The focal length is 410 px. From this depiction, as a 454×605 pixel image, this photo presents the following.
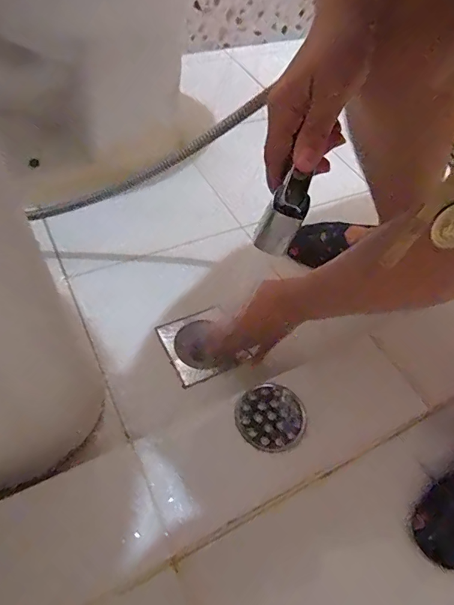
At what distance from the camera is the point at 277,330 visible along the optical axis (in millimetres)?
561

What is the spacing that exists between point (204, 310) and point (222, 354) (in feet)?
0.264

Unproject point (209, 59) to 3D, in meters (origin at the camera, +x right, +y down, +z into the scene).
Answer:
(-0.046, -0.659, 1.123)

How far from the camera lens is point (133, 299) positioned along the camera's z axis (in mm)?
598

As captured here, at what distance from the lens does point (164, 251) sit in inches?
26.29

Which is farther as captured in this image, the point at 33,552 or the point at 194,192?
the point at 194,192

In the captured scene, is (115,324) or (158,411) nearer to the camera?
(158,411)

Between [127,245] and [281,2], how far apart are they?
2.794 feet

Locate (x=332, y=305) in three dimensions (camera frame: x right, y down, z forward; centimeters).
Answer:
(14.4, 0.4, 56.1)

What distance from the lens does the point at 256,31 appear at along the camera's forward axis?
1.135 m

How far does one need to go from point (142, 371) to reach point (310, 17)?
1151 mm

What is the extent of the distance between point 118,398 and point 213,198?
42.0 centimetres

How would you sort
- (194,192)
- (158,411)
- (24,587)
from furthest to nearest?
(194,192)
(24,587)
(158,411)

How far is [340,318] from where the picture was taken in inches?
21.95

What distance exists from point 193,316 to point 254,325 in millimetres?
90

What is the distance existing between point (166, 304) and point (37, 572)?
0.405 meters

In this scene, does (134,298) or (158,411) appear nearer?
(158,411)

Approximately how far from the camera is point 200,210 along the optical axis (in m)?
0.768

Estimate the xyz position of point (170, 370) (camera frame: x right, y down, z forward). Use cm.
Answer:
(-7.4, 8.8, 54.1)

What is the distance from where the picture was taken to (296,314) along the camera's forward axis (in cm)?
56.9

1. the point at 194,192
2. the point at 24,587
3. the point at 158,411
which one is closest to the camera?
the point at 158,411

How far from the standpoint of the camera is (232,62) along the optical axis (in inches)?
45.54

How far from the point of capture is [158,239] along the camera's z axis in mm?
758
